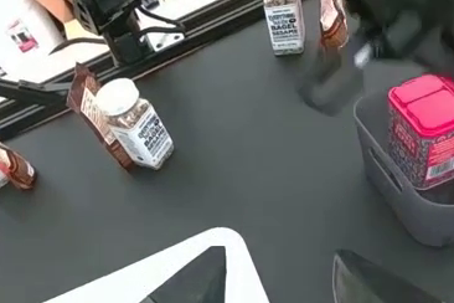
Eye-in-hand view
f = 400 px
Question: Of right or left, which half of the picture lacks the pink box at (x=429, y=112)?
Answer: left

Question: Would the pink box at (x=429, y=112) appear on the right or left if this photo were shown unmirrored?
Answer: right

